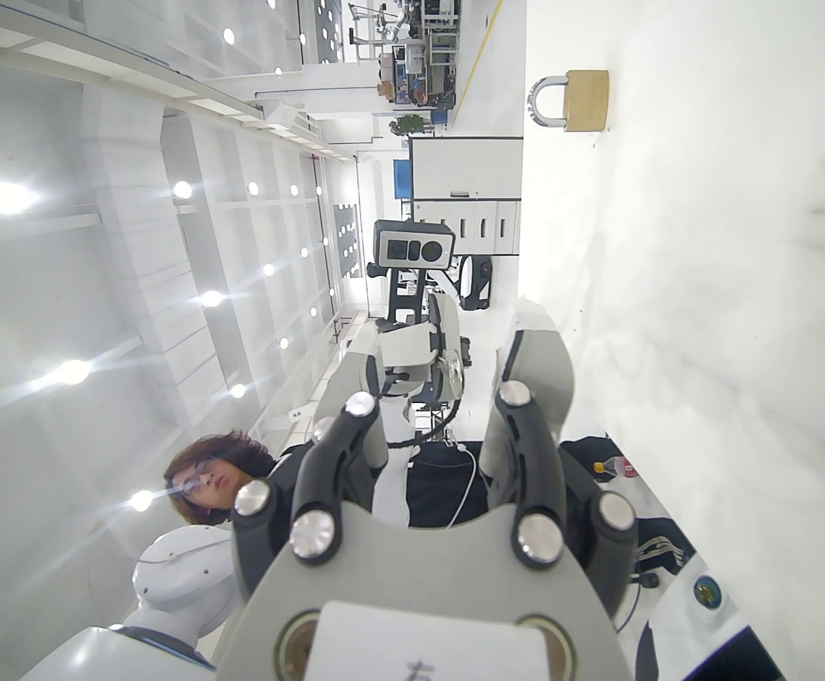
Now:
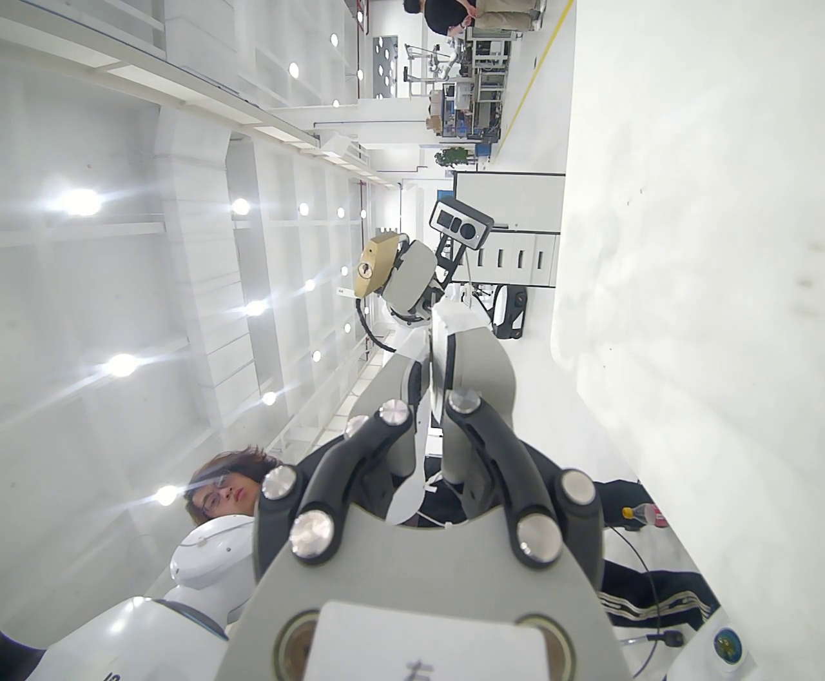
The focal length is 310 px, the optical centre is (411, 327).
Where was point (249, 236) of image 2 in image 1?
[195, 222]
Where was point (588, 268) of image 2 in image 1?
[552, 225]
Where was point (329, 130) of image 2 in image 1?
[273, 100]
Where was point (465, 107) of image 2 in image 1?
[417, 71]
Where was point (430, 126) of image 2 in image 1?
[382, 92]
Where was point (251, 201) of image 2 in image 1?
[194, 183]
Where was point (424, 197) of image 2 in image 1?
[381, 169]
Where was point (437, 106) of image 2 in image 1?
[388, 71]
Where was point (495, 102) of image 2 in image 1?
[448, 65]
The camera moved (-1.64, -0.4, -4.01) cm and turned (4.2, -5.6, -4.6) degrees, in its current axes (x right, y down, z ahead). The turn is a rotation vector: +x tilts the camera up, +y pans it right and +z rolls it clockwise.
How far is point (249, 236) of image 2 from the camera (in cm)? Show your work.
Match in image 1: (195, 222)
Lens distortion: too large to triangulate
Depth ≈ 407.1 cm
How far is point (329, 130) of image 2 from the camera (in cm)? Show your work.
Match in image 1: (273, 100)
Lens distortion: too large to triangulate
Depth ≈ 451.9 cm
